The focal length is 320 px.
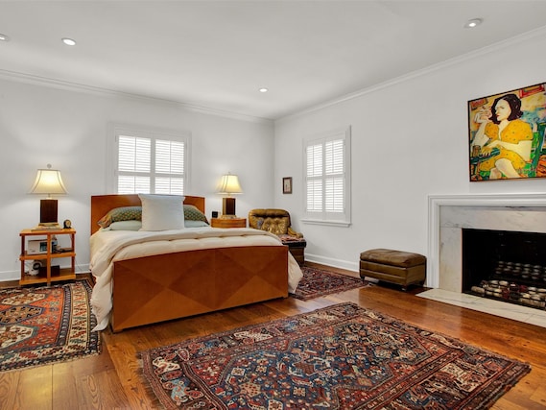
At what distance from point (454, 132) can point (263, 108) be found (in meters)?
2.95

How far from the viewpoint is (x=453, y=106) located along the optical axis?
11.9 feet

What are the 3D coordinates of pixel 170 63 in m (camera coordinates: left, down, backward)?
(1.19, -1.63, -3.61)

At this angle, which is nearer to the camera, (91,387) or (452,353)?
(91,387)

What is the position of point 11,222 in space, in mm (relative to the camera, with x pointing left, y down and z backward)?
(3286, 217, -3851)

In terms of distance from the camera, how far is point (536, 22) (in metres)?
2.89

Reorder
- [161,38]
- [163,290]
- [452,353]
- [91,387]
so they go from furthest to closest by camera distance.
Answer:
[161,38] → [163,290] → [452,353] → [91,387]

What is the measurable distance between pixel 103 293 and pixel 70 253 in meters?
1.85

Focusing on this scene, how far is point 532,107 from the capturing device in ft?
10.0

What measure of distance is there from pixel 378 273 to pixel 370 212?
976 millimetres

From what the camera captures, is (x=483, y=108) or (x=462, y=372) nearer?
(x=462, y=372)

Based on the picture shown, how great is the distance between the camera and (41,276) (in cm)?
370

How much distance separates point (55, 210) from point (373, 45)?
4.19 meters

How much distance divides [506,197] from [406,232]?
3.80 feet

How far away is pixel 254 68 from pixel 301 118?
1.97 m

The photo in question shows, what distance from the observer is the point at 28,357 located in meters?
1.95

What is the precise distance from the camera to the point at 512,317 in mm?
2852

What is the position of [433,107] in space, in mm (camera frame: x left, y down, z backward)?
(-1891, -1159, -3819)

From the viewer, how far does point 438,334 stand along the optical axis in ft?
8.04

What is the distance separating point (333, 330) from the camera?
8.17ft

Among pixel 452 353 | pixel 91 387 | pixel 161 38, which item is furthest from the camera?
pixel 161 38

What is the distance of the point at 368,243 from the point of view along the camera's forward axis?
179 inches

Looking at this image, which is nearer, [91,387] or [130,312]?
[91,387]
